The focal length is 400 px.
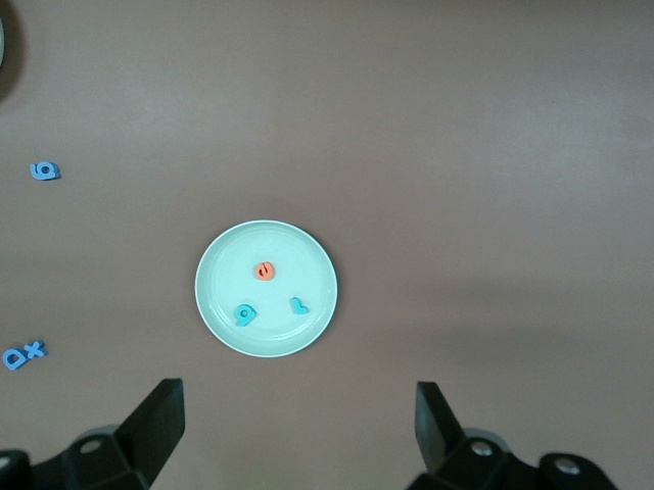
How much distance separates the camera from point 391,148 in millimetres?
545

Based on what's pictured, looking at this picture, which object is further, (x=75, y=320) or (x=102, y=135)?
(x=75, y=320)

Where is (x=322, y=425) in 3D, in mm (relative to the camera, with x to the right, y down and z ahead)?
(-11, 278, 613)

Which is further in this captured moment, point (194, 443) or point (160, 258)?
point (194, 443)

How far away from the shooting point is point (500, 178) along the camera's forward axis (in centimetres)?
55.1

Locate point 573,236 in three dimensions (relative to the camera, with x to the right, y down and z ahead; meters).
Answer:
(0.351, -0.015, 0.564)

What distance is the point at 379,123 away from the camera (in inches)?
21.22

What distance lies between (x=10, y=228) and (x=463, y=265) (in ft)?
2.15

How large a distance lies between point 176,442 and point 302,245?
0.42 m

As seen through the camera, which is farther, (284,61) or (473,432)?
(473,432)

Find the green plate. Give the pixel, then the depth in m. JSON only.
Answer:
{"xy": [215, 306], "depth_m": 0.570}

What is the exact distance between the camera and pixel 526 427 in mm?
611

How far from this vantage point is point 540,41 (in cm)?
52.2

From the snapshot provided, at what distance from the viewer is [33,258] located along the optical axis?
571 mm

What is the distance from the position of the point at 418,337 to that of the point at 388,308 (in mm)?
63

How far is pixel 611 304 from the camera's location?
1.903 ft

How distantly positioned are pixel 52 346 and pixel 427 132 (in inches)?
25.08

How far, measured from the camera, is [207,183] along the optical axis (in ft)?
1.81
